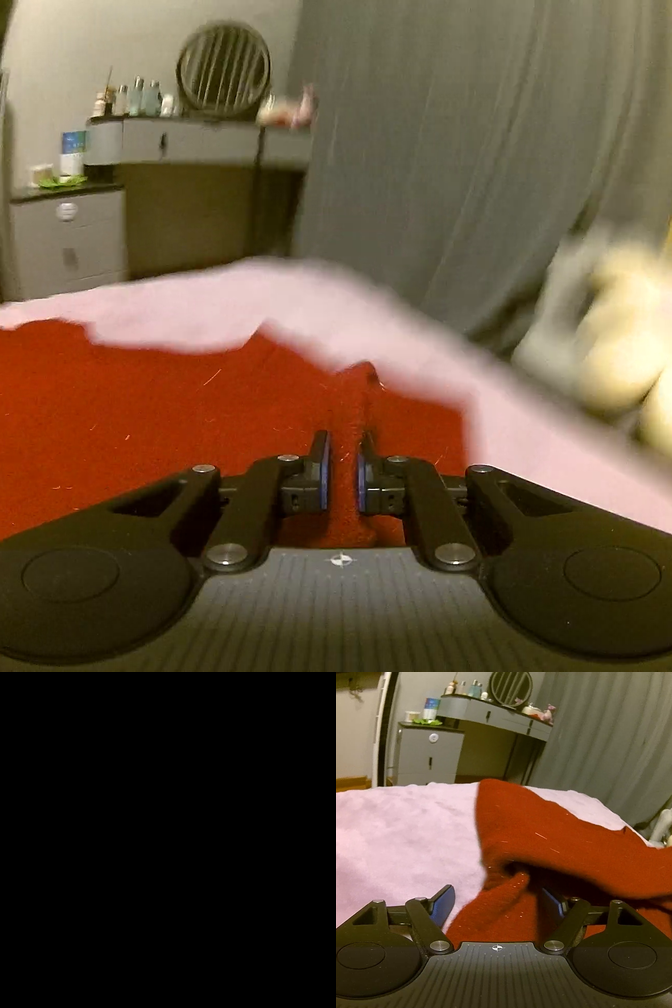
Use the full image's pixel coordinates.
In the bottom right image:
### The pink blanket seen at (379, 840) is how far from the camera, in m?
0.166

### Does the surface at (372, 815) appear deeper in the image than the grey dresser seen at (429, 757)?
No

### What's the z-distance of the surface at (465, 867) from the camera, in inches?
6.9

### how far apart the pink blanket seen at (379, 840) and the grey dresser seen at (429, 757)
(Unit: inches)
40.6

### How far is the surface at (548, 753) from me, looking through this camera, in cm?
145.4

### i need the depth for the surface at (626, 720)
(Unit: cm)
88.1

